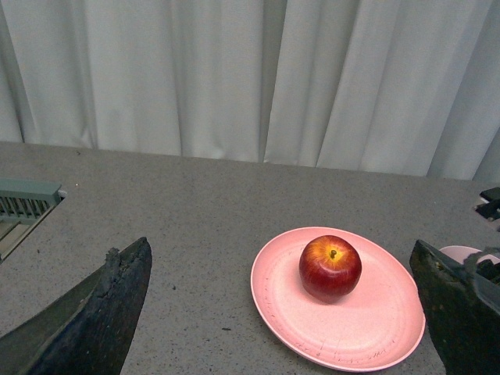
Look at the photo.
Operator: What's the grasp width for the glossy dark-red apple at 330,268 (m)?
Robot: 0.078 meters
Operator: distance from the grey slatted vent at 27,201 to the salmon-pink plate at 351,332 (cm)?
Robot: 62.2 centimeters
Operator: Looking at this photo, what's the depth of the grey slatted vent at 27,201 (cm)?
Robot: 60.5 centimeters
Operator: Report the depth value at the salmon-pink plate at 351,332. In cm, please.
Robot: 37.9 centimeters
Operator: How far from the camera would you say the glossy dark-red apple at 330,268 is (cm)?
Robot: 38.1 centimeters
